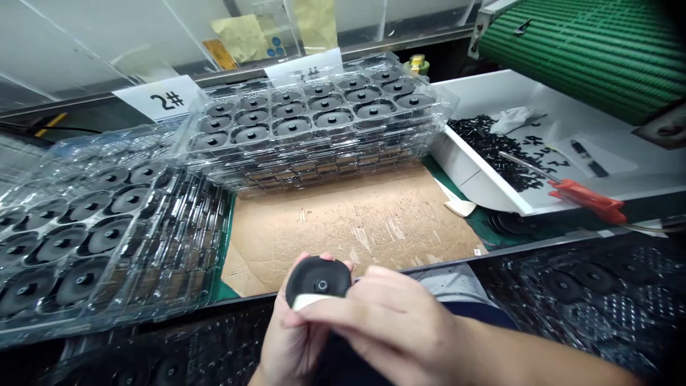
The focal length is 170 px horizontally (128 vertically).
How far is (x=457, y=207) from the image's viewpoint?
0.345 metres

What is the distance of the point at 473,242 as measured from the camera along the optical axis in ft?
1.040

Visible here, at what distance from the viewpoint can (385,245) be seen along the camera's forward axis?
1.084ft

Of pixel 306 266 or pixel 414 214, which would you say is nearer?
pixel 306 266

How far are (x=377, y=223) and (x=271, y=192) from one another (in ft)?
0.921

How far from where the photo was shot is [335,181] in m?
0.420

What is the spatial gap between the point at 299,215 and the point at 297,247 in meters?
0.088

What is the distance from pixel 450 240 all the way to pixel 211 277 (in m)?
0.470

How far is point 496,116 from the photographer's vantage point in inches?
19.00

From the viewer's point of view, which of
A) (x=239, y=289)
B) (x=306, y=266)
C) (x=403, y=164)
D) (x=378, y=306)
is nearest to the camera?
(x=378, y=306)

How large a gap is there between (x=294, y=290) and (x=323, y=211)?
0.244m

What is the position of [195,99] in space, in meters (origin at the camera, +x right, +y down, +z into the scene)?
(-0.333, -0.285, 0.381)

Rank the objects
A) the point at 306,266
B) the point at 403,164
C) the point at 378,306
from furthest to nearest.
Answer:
1. the point at 403,164
2. the point at 306,266
3. the point at 378,306

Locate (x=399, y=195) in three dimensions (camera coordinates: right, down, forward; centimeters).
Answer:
(13.7, 0.8, 38.6)

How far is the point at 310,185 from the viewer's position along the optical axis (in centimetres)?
42.2

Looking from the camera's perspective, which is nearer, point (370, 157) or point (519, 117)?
point (370, 157)

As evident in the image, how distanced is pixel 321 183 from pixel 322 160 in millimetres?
98

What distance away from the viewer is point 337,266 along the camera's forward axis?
0.174 meters

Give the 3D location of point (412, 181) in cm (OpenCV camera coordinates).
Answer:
(17.7, -3.7, 40.4)

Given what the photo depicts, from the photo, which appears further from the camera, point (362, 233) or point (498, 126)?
point (498, 126)

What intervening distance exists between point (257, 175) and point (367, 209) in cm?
25.8

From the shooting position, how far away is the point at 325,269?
0.168 metres

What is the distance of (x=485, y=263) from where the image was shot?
444 millimetres
